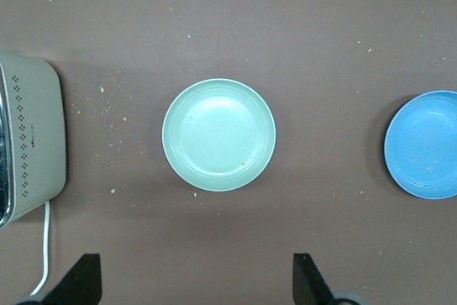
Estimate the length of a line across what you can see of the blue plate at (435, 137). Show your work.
Physical size ≈ 19.3 cm
Edge pixels: (434, 92), (434, 198)
Size in pixels = 198 - 92 = 106 px
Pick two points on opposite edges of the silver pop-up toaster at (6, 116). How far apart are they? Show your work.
Physical size ≈ 22.6 cm
Edge pixels: (6, 52), (6, 223)
Size in pixels = 223 - 52 = 171 px
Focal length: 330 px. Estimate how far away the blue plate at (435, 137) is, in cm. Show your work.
Depth = focal length × physical size / size in pixels = 330 × 19.3 / 106 = 60.1 cm
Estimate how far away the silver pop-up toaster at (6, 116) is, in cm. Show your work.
Depth = focal length × physical size / size in pixels = 330 × 22.6 / 171 = 43.6 cm
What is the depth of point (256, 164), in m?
0.584
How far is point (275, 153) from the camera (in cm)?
59.5
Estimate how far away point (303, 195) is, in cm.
60.4
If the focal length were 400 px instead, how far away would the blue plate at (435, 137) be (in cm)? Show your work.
Depth = focal length × physical size / size in pixels = 400 × 19.3 / 106 = 72.8 cm
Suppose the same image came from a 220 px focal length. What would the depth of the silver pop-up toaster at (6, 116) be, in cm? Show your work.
Depth = focal length × physical size / size in pixels = 220 × 22.6 / 171 = 29.1 cm
